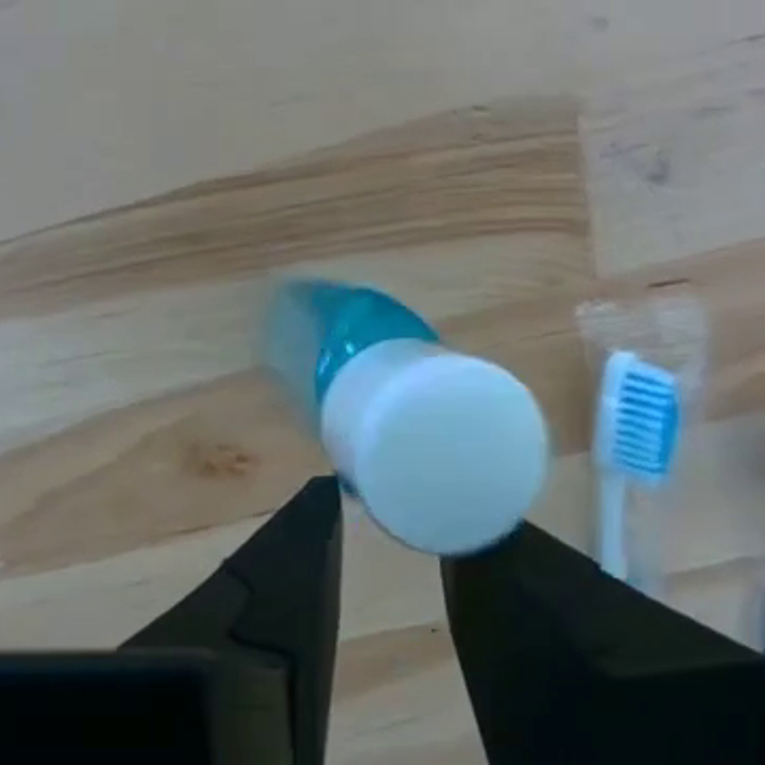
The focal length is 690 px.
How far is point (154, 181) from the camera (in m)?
0.16
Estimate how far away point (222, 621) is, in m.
0.06
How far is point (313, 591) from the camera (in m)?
0.07
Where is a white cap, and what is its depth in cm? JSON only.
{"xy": [432, 417], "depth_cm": 7.0}
